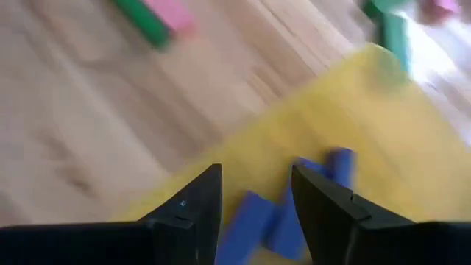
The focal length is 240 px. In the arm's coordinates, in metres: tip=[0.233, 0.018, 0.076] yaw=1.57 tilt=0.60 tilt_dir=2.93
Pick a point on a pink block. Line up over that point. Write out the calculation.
Pink block: pixel (171, 11)
Spot straight below the gripper: (237, 179)
Gap right in the picture ≈ -0.062 m
Gap up in the picture ≈ 0.148 m
Picture right, in the arm's axes = (cos(yaw), sin(yaw)) = (cos(1.57), sin(1.57)) = (0.001, 1.000)
Picture up, in the arm's axes = (-sin(yaw), cos(yaw)) = (-1.000, 0.001)
Move = gap right × picture right + gap up × picture up = -0.062 × (0.001, 1.000) + 0.148 × (-1.000, 0.001) = (-0.148, -0.062) m
Goal = tip + move = (0.233, 0.018) + (-0.148, -0.062) = (0.085, -0.044) m
Length of the move = √((-0.148)² + (-0.062)²) = 0.160 m
Lined up before moving (within 0.02 m)? 0.160 ≥ 0.02, so no
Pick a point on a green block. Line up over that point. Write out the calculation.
Green block: pixel (151, 26)
Spot straight below the gripper: (237, 179)
Gap right in the picture ≈ -0.075 m
Gap up in the picture ≈ 0.122 m
Picture right, in the arm's axes = (cos(yaw), sin(yaw)) = (cos(1.57), sin(1.57)) = (0.001, 1.000)
Picture up, in the arm's axes = (-sin(yaw), cos(yaw)) = (-1.000, 0.001)
Move = gap right × picture right + gap up × picture up = -0.075 × (0.001, 1.000) + 0.122 × (-1.000, 0.001) = (-0.122, -0.075) m
Goal = tip + move = (0.233, 0.018) + (-0.122, -0.075) = (0.111, -0.057) m
Length of the move = √((-0.122)² + (-0.075)²) = 0.143 m
Lined up before moving (within 0.02 m)? 0.143 ≥ 0.02, so no
